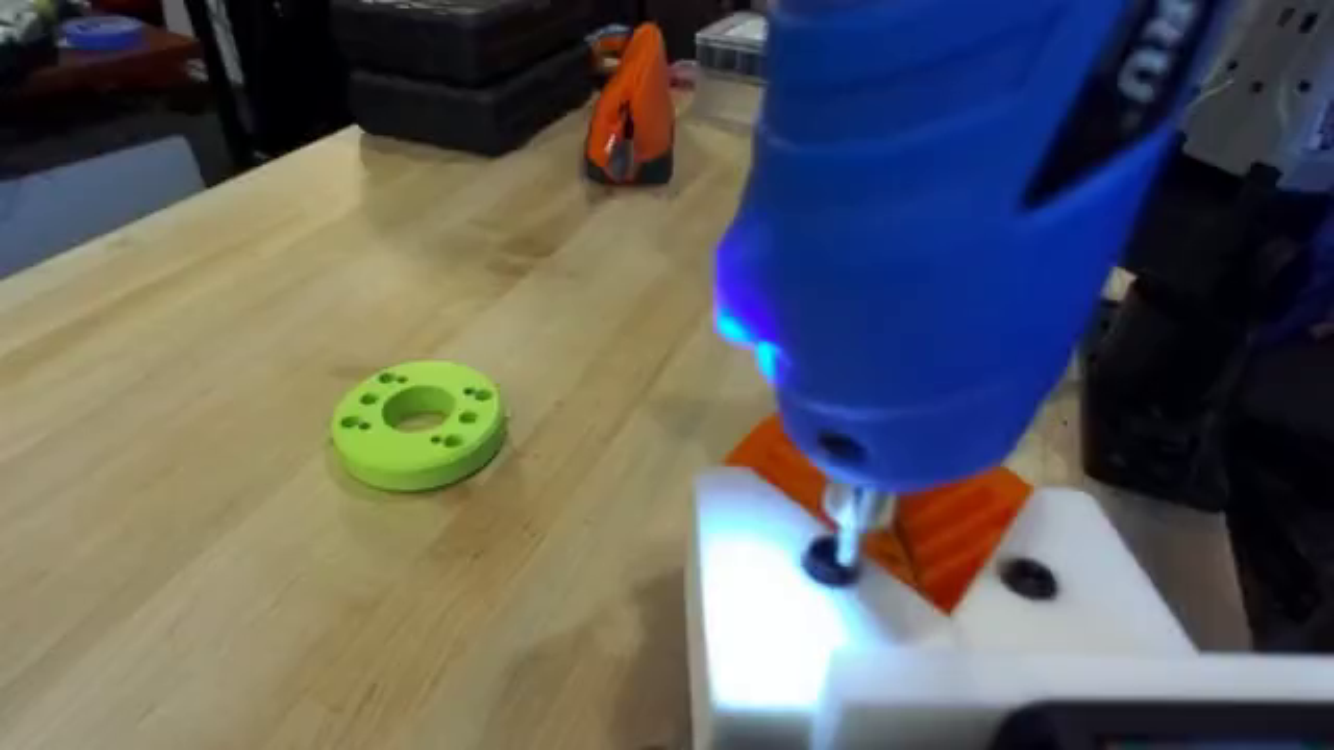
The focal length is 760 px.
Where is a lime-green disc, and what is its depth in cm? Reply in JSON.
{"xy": [420, 419], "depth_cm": 42.5}
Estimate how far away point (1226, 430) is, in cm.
44.8
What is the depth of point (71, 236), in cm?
129.8
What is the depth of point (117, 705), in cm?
29.2
